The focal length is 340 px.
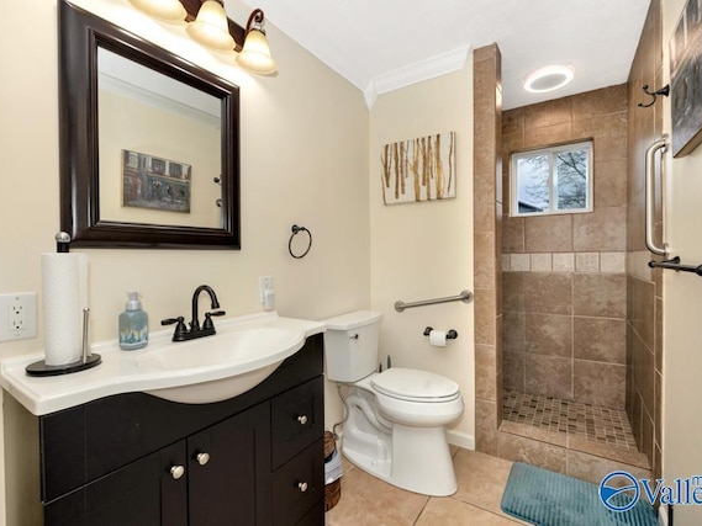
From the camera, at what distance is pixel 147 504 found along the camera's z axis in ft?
2.83

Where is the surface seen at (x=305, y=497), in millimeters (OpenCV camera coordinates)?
(-173, 898, 1318)

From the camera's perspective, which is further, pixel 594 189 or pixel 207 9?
pixel 594 189

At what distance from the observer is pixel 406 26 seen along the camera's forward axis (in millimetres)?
1828

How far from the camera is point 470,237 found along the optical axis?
2.05 metres

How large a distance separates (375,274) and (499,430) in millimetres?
1217

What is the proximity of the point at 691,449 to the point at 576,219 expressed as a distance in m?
1.74

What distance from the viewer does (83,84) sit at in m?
1.06

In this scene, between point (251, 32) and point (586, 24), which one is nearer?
point (251, 32)

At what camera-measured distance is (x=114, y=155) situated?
1.14 m

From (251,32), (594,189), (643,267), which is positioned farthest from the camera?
(594,189)

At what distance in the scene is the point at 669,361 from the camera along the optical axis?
1344mm

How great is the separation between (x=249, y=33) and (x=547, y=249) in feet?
7.84

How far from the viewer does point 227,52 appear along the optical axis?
149 cm

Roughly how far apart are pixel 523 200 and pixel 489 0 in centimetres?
151

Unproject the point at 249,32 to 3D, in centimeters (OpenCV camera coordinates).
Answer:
(-42, -97, 145)

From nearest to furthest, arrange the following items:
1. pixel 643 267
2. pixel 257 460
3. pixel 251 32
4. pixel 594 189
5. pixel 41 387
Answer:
pixel 41 387, pixel 257 460, pixel 251 32, pixel 643 267, pixel 594 189

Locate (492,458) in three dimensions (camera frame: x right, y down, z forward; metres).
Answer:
(0.82, 1.13, 1.97)

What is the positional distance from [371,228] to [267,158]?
0.98 metres

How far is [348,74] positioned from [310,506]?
2.34 meters

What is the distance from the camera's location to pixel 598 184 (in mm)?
2397

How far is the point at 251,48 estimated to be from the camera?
4.75 ft

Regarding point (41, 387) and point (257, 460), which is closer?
point (41, 387)
